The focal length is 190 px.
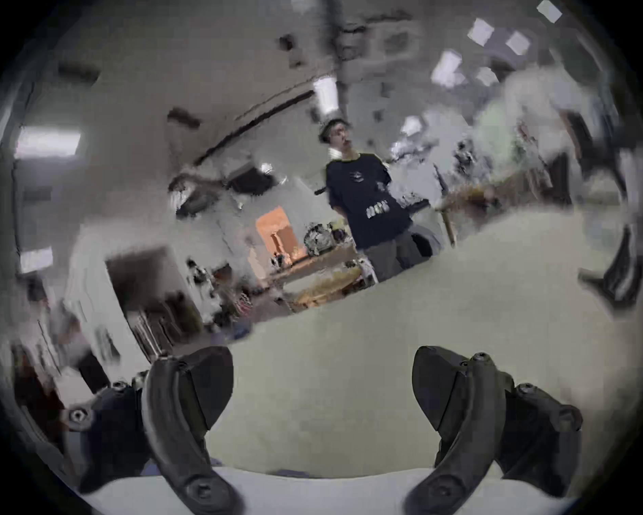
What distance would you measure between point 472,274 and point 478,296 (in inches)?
7.89

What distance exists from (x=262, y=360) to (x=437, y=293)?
2.107 ft

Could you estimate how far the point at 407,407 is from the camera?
25.3 centimetres

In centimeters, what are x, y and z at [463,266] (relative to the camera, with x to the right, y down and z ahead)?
(66.0, 4.3, 74.5)

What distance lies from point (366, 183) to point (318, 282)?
3.524 ft

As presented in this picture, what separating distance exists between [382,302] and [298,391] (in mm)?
475

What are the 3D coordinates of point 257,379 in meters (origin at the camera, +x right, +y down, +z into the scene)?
(-0.171, 0.324, 0.435)

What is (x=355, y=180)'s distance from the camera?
116.4 centimetres

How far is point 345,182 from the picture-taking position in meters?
1.177

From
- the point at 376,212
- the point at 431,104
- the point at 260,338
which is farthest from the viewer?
the point at 431,104

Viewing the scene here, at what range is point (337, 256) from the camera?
1503 millimetres

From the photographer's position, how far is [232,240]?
578.0cm

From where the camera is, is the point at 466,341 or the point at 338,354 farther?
the point at 338,354

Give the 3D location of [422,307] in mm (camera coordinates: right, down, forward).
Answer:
(337, 165, 577)

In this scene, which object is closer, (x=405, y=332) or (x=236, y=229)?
(x=405, y=332)

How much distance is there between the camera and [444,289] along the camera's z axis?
0.631 metres

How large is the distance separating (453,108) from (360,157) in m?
6.133

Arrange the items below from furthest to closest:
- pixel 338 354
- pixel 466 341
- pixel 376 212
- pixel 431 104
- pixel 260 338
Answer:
1. pixel 431 104
2. pixel 376 212
3. pixel 260 338
4. pixel 338 354
5. pixel 466 341

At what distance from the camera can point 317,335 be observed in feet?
2.020

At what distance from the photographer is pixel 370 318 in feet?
2.062

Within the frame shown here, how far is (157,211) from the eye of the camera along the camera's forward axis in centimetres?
353.1

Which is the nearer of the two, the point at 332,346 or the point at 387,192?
the point at 332,346

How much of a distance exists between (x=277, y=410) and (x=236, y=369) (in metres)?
0.245
